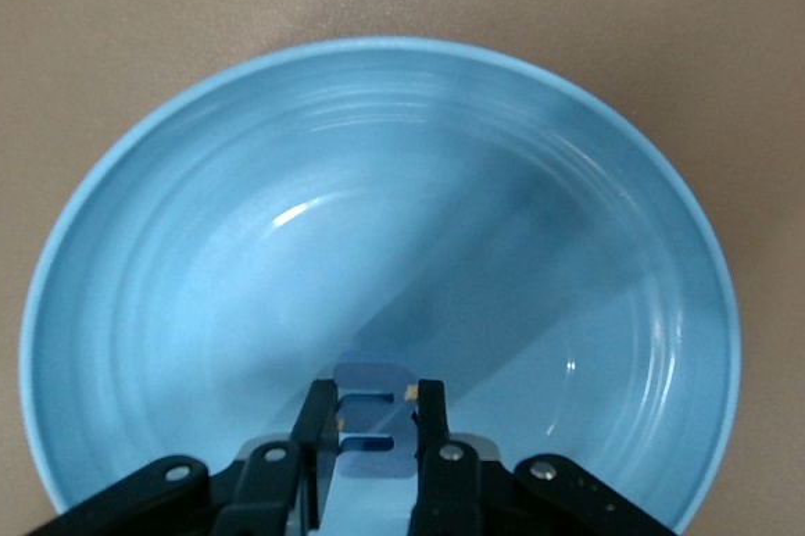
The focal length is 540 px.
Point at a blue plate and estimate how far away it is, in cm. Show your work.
Position in the image: (168, 232)
Edges: (36, 269), (732, 290)
Apparent size = sqrt((732 - 36)^2 + (290 - 269)^2) = 696 px
True size: about 18.2 cm
Distance from the camera = focal length * true size / apparent size = 540 * 18.2 / 696 = 14.1 cm
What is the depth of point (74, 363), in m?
0.150
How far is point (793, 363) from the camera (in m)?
0.182
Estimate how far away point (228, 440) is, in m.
0.168
